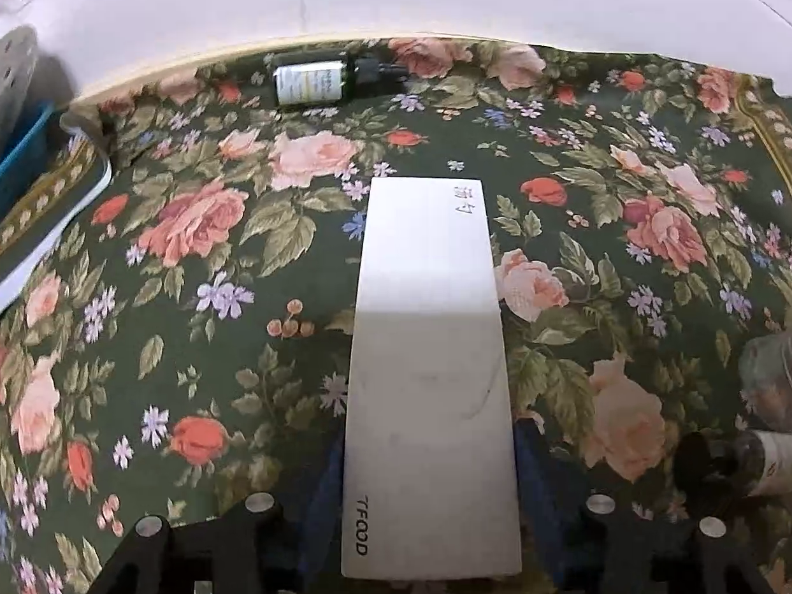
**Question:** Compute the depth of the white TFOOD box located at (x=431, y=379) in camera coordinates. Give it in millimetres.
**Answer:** approx. 114 millimetres

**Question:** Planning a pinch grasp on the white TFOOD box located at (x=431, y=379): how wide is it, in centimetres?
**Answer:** approx. 4.7 centimetres

